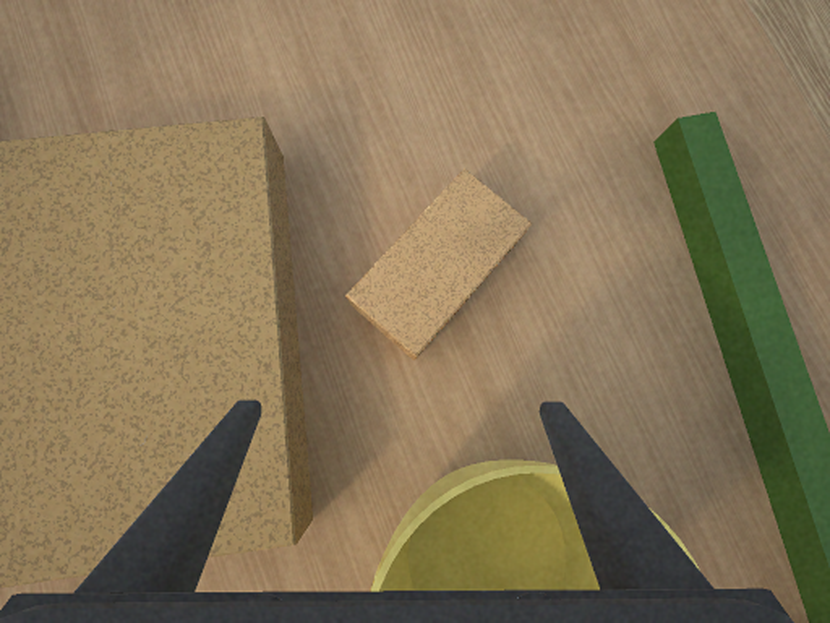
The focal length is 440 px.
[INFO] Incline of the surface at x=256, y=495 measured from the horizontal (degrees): 0
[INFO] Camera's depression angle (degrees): 80
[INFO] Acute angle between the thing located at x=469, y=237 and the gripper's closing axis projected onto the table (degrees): 49
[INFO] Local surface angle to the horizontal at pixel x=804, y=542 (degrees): 90
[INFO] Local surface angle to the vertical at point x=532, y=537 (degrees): 90
